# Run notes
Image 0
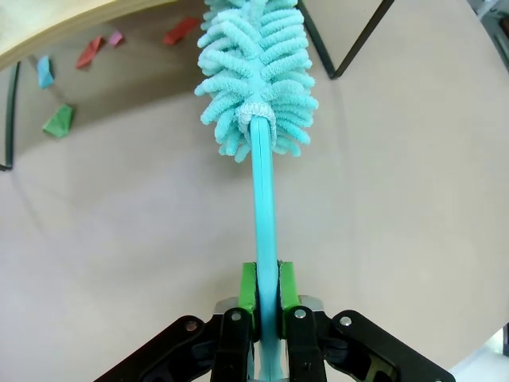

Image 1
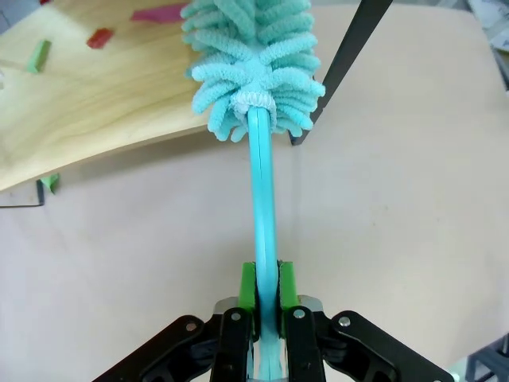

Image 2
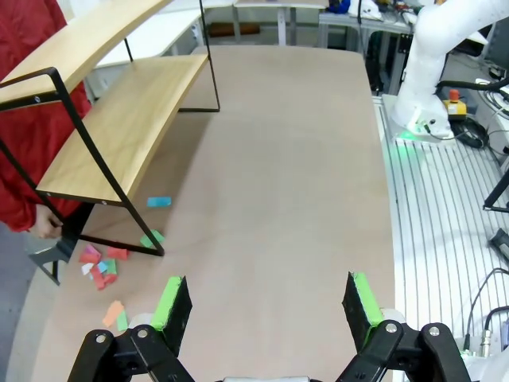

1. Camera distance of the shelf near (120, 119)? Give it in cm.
roughly 45.8cm
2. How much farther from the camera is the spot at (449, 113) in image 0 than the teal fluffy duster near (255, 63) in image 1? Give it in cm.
20.5cm
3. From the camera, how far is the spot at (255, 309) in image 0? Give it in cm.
roughly 11.7cm
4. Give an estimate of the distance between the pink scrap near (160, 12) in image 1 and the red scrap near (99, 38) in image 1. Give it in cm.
roughly 5.9cm
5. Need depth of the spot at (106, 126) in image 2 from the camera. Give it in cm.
roughly 45.1cm
